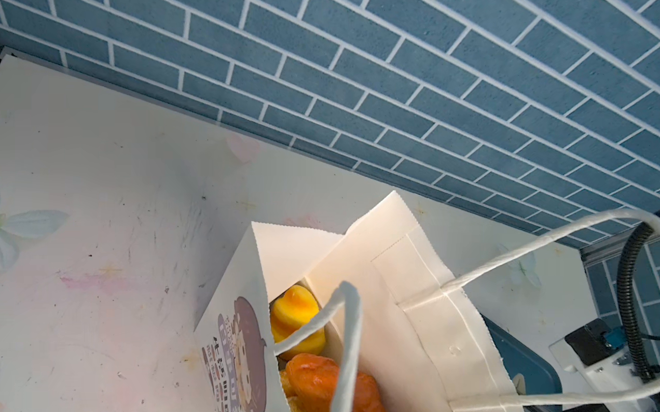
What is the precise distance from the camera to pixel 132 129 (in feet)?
1.611

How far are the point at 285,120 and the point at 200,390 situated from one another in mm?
391

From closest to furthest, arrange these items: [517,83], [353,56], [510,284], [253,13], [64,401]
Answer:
[64,401], [253,13], [353,56], [517,83], [510,284]

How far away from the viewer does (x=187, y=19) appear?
1.493 ft

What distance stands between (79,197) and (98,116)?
4.82 inches

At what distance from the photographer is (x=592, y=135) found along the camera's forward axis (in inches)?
24.19

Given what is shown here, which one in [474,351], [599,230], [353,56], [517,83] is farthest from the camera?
[599,230]

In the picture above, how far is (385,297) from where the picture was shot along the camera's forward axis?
260mm

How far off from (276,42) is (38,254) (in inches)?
14.51

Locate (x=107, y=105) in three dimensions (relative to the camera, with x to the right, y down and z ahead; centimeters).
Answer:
(-31.4, -12.9, 49.3)

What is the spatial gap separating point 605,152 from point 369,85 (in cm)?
42.2

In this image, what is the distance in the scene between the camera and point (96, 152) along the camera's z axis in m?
0.452

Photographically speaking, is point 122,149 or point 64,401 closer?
point 64,401

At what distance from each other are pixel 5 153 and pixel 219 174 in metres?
0.252

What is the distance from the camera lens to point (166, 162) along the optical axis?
1.601 ft

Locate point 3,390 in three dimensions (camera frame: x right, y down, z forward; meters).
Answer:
(-0.315, 0.164, 0.289)

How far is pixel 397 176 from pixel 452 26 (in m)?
0.269

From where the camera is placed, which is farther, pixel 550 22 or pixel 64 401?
pixel 550 22

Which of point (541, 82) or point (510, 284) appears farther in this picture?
point (510, 284)

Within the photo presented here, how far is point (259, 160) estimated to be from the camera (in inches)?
22.08

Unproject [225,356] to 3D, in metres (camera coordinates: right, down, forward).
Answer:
(-0.080, 0.107, 0.246)

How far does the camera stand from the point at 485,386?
0.212 metres

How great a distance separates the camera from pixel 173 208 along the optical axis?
18.10 inches
